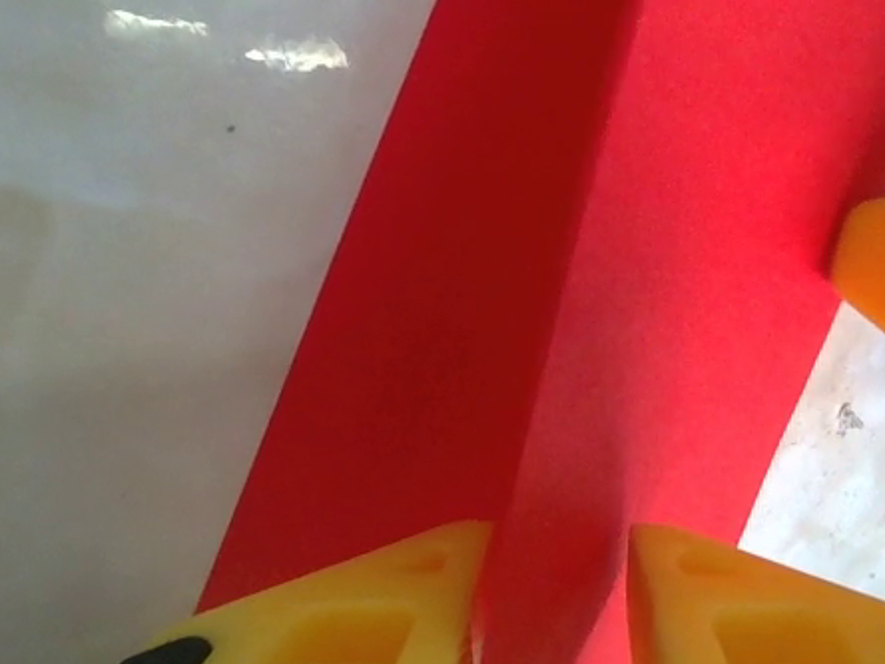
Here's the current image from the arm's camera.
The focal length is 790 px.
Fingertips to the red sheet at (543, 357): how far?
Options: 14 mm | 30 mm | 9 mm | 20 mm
30 mm
